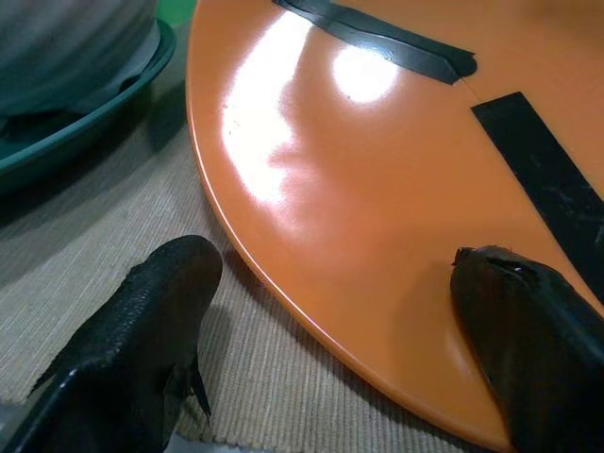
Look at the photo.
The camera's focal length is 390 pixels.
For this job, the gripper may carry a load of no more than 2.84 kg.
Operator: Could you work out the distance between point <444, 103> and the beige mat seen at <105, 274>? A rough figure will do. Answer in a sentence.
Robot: As the crow flies, point <444, 103> to the beige mat seen at <105, 274> is 13 centimetres.
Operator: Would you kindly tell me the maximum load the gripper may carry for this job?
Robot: 2.84 kg
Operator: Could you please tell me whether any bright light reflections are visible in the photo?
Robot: Yes, there are.
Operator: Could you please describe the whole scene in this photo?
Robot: A large, glossy orange round object with black strips on its surface rests on a beige ribbed mat. Two black-wrapped gripper fingers reach in from the bottom of the view, one of them over the orange surface. Part of a teal dish with something pale in it is visible at the upper left.
